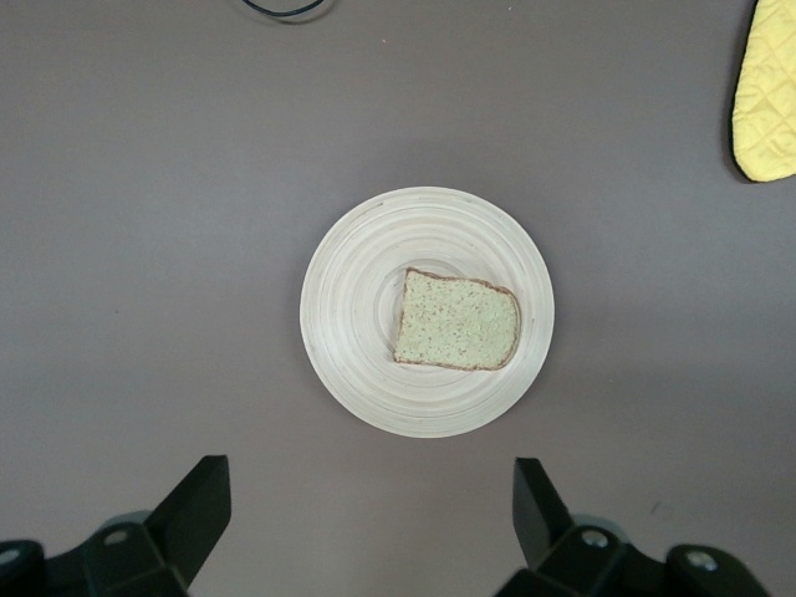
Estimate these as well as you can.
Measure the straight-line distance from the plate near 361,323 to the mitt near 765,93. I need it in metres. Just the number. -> 0.549
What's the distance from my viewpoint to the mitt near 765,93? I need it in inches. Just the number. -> 22.0
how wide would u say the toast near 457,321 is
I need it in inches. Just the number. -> 5.6
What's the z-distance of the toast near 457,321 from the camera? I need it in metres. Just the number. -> 0.581
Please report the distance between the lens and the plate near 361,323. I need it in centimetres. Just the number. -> 60.5
